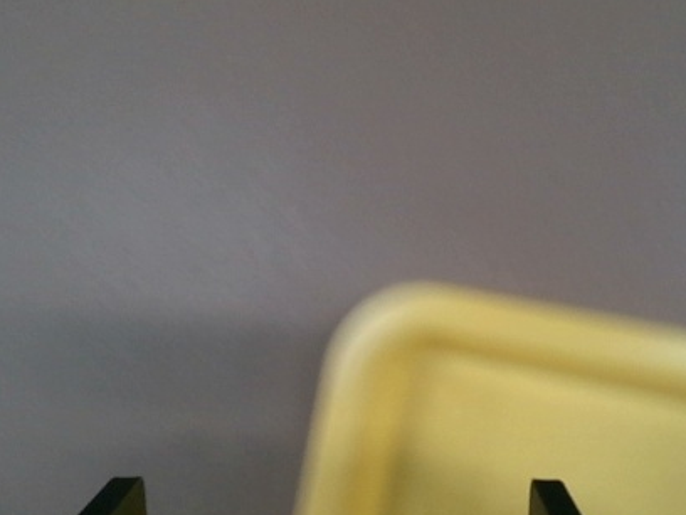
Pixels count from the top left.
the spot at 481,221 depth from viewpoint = 0.257 meters
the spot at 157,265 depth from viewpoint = 0.304 meters
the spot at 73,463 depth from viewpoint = 0.306 meters
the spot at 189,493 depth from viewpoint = 0.285 meters
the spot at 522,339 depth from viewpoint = 0.244 meters
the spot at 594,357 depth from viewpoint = 0.240 meters
